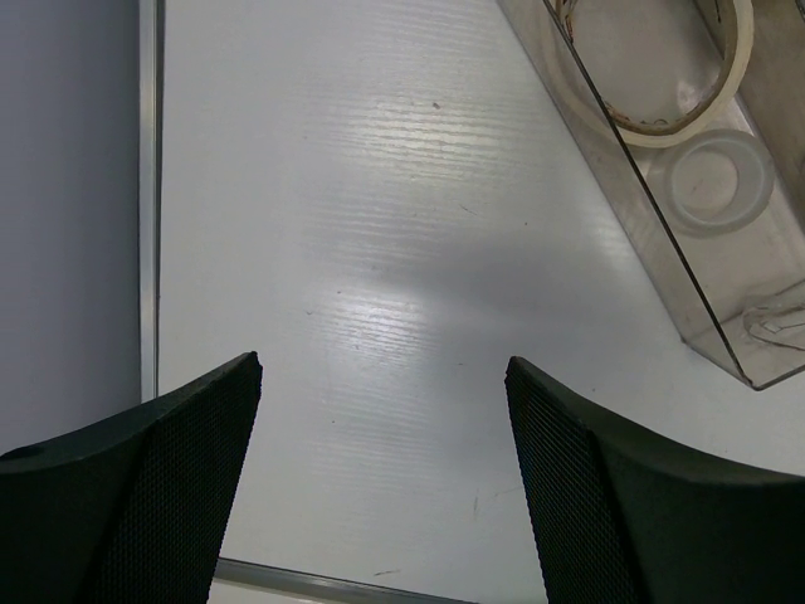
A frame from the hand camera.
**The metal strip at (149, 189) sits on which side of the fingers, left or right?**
Left

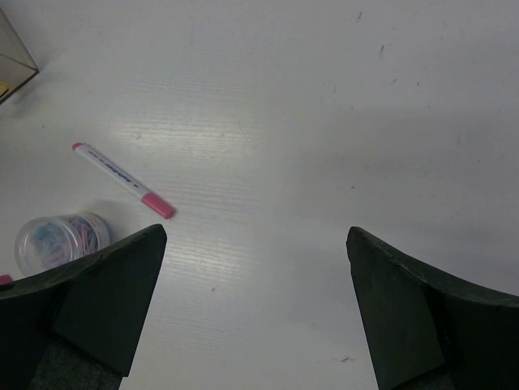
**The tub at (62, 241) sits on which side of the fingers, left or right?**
Left

